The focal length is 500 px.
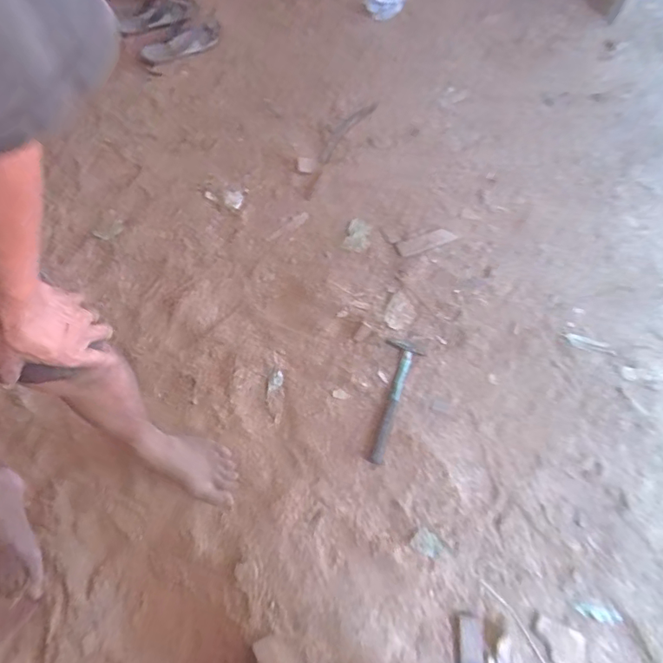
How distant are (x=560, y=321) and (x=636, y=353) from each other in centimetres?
15.8

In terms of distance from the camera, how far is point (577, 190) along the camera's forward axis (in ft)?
4.025

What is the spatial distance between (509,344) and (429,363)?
0.176 meters

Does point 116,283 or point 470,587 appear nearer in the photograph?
point 470,587

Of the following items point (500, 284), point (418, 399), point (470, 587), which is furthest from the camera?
point (500, 284)

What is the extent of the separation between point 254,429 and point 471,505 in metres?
0.427

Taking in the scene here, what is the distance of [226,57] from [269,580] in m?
1.281

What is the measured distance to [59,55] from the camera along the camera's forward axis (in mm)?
270

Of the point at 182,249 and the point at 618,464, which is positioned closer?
the point at 618,464

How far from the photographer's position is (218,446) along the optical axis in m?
0.958

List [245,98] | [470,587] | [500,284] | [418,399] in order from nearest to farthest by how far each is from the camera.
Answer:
[470,587], [418,399], [500,284], [245,98]

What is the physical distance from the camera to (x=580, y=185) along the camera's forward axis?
4.048 feet

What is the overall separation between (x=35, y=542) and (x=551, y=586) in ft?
2.986

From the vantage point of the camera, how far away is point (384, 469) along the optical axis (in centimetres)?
93.1

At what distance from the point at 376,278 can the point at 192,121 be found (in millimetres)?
667

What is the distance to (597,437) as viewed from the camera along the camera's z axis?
93.4 cm

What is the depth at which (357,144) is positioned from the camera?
126.5 cm

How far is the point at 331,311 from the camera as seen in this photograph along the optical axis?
3.488 feet

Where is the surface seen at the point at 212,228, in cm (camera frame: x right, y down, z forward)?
(-28.4, -24.5, 118.0)

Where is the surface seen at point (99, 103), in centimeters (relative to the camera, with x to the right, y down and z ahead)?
(-61.9, -60.7, 132.2)

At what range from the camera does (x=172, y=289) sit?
3.601 feet

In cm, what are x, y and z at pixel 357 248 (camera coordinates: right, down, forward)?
(6.1, -19.0, 113.6)

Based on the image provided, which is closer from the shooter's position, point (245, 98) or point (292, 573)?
point (292, 573)
